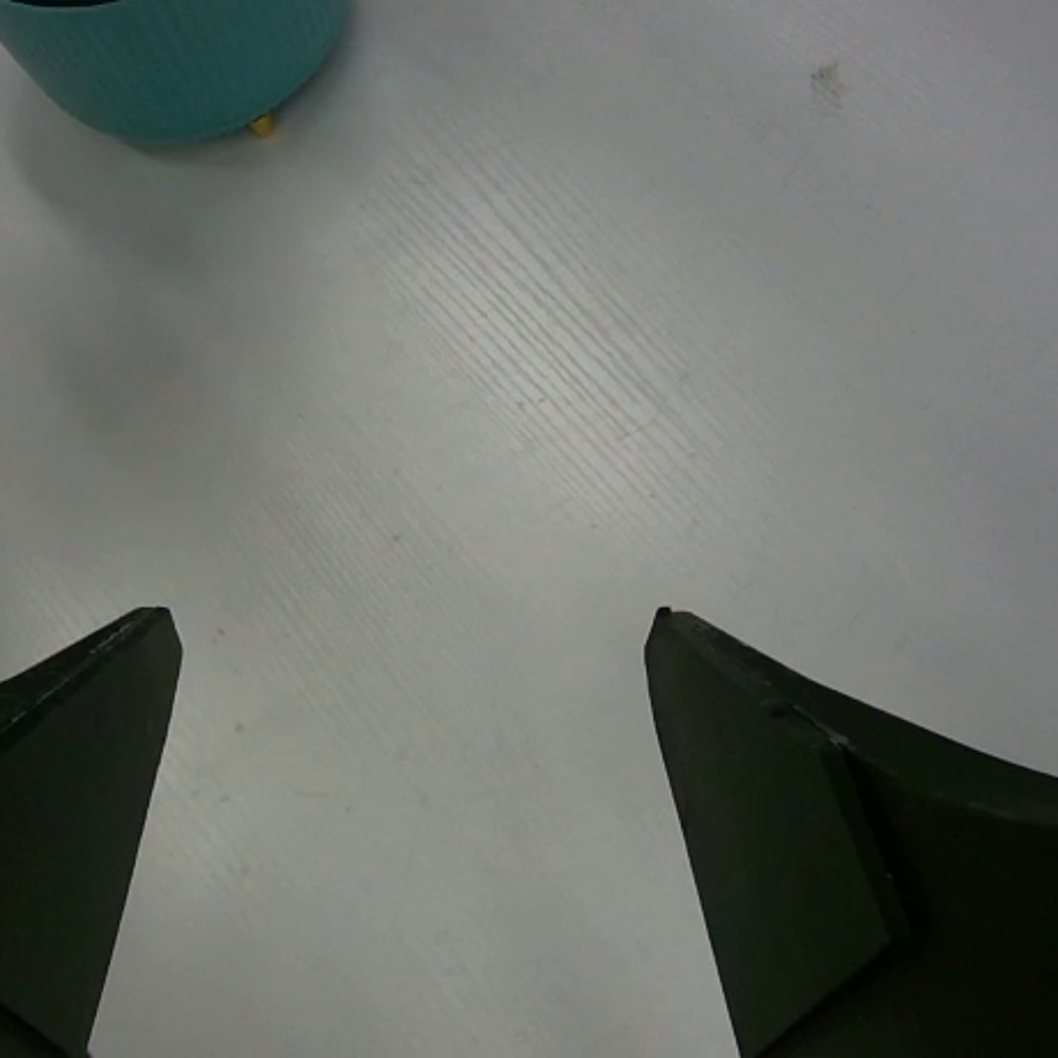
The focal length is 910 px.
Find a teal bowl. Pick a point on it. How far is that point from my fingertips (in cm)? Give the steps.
Where the fingertips would meet: at (406, 629), depth: about 14.9 cm
Teal bowl: at (192, 58), depth: about 32.4 cm
Ahead = object depth - fingertip depth = 32.4 - 14.9 = 17.5 cm
Right of the fingertips: about -7.7 cm
Down from the fingertips: about -18.0 cm
Total distance = sqrt(ahead^2 + right^2 + down^2) = sqrt(17.5^2 + (-7.7)^2 + (-18.0)^2) = 26.3 cm
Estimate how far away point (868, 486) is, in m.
0.315
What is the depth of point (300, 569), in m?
0.335
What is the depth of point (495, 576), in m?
0.325
